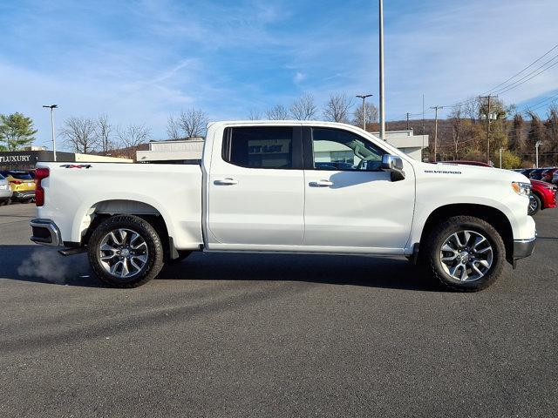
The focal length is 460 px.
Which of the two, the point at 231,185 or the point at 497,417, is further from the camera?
the point at 231,185

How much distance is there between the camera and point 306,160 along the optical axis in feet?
18.0

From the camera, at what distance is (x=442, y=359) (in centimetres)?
357

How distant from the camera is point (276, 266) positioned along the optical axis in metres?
6.93

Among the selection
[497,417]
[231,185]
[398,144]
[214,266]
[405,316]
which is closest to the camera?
[497,417]

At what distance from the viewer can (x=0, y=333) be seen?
4.21 metres

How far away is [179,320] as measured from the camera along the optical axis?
4496 mm

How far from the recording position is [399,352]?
12.1 feet

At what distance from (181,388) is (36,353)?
146 cm

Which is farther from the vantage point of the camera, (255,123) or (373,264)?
(373,264)

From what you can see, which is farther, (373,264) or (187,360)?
(373,264)

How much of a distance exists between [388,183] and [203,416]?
345 cm

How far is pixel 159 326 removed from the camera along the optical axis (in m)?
4.33

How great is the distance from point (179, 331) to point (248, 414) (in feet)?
5.21

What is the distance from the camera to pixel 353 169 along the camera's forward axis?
17.8 feet

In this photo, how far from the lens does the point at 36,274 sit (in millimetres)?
6555

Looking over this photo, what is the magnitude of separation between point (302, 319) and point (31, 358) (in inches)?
93.0

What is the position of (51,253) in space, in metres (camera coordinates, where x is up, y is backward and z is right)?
(-0.80, -8.20, -4.06)

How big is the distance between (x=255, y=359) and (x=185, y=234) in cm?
239

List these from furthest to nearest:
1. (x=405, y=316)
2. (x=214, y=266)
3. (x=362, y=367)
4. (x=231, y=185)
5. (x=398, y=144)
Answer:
(x=398, y=144) → (x=214, y=266) → (x=231, y=185) → (x=405, y=316) → (x=362, y=367)

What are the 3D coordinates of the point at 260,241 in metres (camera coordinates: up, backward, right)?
(-0.39, -5.52, -0.23)

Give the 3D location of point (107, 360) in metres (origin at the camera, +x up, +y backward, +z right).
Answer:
(-1.19, -3.59, -1.34)

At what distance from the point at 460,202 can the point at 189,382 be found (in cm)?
361
